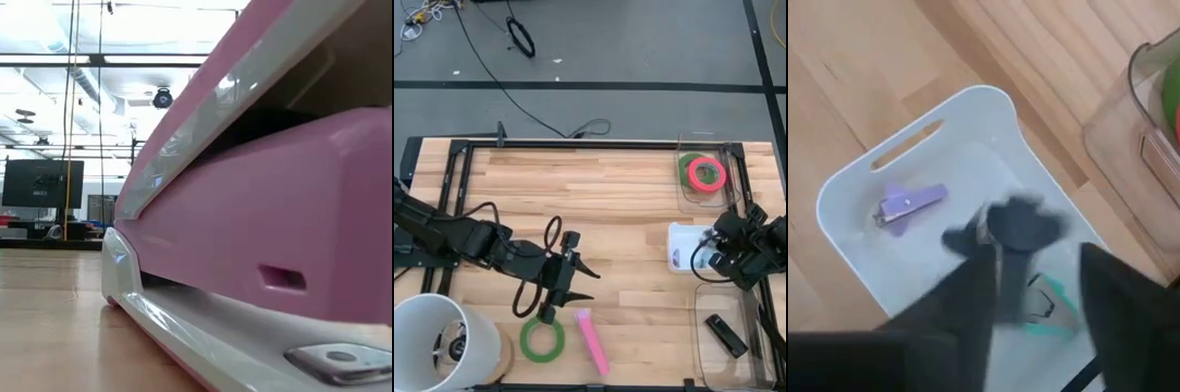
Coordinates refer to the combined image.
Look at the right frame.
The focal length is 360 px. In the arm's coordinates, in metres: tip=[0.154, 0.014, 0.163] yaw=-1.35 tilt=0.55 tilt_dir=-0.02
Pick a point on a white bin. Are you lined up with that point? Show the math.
White bin: pixel (856, 186)
Where the gripper would land: (988, 259)
Gap right in the picture ≈ -0.088 m
Gap up in the picture ≈ 0.044 m
Picture right, in the arm's axes = (cos(yaw), sin(yaw)) = (cos(-1.35), sin(-1.35)) = (0.219, -0.976)
Picture up, in the arm's axes = (-sin(yaw), cos(yaw)) = (0.976, 0.219)
Move = gap right × picture right + gap up × picture up = -0.088 × (0.219, -0.976) + 0.044 × (0.976, 0.219) = (0.024, 0.096) m
Goal = tip + move = (0.154, 0.014) + (0.024, 0.096) = (0.178, 0.110) m
Length of the move = √(0.024² + 0.096²) = 0.099 m
Lined up (within 0.02 m)? 0.099 ≥ 0.02, so no
